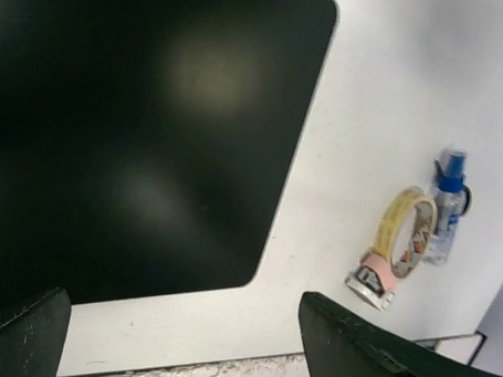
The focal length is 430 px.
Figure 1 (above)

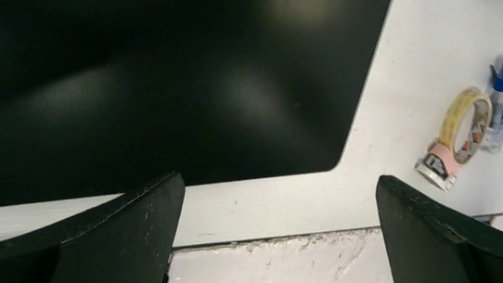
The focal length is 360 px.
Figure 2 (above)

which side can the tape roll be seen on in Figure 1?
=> right
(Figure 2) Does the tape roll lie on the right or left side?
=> right
